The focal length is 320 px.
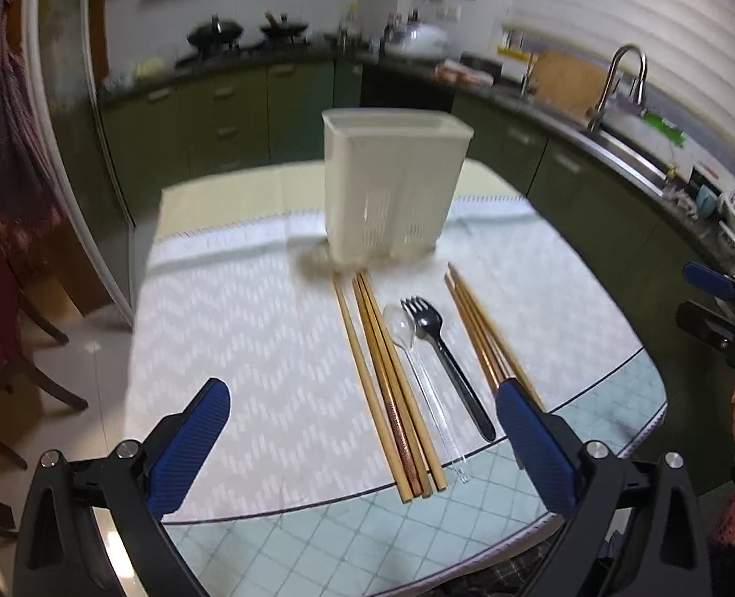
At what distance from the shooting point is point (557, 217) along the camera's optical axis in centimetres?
83.0

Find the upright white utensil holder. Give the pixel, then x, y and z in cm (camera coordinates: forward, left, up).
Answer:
[391,189], at (29.9, -2.4, 10.6)

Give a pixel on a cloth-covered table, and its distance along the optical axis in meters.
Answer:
(240, 314), 0.302 meters

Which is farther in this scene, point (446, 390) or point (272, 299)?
point (272, 299)

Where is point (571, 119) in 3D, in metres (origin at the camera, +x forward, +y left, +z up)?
(0.909, -0.790, 0.685)

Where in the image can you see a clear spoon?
(406, 346)

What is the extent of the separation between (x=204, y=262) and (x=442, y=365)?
0.29 m

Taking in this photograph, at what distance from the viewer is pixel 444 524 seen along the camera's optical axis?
0.19 meters

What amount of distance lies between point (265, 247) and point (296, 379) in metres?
0.18

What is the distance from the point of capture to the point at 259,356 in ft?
0.90

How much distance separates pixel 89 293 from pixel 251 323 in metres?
1.27

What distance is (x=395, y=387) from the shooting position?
266 mm

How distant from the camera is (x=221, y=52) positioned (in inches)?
47.68

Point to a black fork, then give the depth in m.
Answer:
(443,357), 0.289 m

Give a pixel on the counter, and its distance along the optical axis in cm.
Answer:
[352, 56], 127.7 cm

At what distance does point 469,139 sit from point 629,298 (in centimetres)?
78.9

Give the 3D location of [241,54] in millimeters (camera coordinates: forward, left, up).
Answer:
(1236, 659, 1291)

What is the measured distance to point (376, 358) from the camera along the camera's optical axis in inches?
11.16

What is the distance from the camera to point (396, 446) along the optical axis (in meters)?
0.23

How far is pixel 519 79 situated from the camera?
116.4 cm

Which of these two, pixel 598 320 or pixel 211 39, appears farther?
pixel 211 39

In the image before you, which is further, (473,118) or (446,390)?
(473,118)
